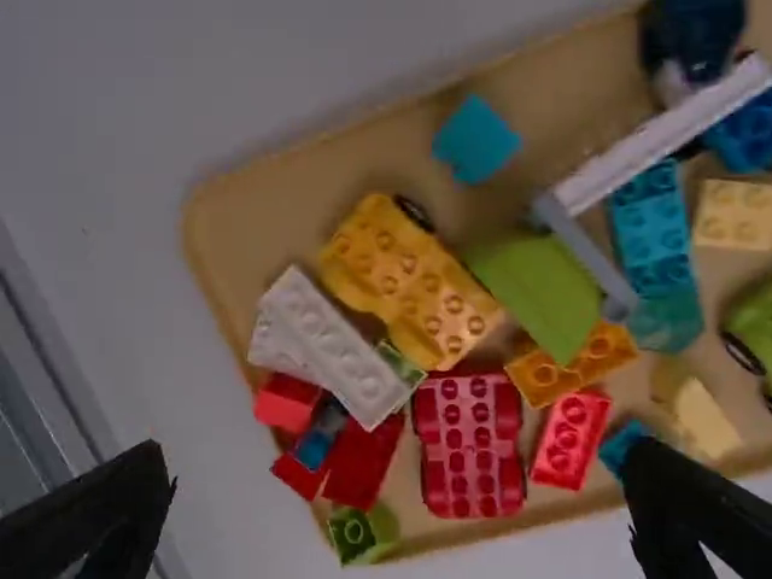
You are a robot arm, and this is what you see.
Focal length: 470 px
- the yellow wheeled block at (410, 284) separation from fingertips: 0.158 m.
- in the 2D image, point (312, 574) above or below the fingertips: Below.
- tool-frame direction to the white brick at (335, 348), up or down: Down.
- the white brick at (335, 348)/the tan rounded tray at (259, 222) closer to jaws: The white brick.
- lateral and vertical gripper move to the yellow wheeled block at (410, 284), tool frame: 0.007 m right; 0.032 m down.
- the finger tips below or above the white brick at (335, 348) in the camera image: Below.
